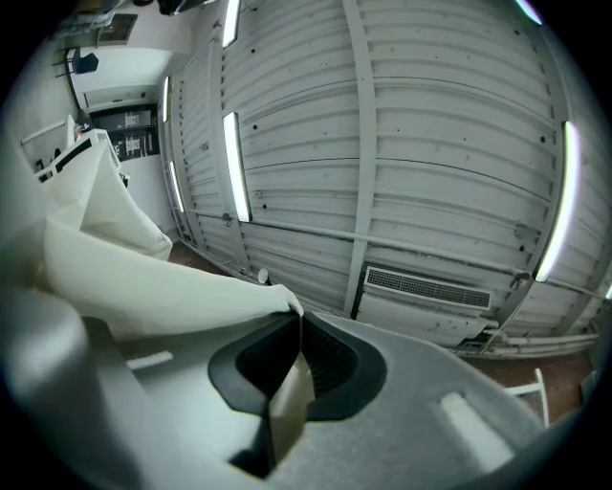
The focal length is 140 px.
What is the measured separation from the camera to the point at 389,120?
2.682 ft

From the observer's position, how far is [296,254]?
1918mm

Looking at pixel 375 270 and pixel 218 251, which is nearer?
pixel 375 270

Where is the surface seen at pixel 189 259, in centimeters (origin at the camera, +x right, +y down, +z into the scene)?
(-274.8, 42.8, 297.4)

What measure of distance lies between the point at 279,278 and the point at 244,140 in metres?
2.129

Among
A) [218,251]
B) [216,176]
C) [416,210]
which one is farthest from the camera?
[218,251]

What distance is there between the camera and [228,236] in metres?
2.678

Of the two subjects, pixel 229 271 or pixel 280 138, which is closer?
pixel 280 138

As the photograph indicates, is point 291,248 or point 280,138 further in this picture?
point 291,248

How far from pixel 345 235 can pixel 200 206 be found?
3.323 metres

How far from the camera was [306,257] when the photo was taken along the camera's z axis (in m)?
1.862

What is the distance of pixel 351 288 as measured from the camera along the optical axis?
1.433 metres

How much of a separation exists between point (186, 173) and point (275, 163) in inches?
111.36

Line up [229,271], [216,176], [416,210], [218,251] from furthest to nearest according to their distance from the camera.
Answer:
[218,251] > [229,271] > [216,176] > [416,210]

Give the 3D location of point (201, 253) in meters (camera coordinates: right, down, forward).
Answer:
(-2.438, 0.262, 3.047)

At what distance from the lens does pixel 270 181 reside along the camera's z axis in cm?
163.4

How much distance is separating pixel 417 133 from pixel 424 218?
68.2cm

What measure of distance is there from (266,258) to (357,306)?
1.537 meters

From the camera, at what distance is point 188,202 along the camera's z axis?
2965 mm

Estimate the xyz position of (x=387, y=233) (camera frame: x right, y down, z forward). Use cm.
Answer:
(78.0, -7.6, 121.4)

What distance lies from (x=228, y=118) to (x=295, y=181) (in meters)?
0.976

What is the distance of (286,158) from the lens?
4.624ft

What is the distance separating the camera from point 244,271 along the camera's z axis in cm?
239.2
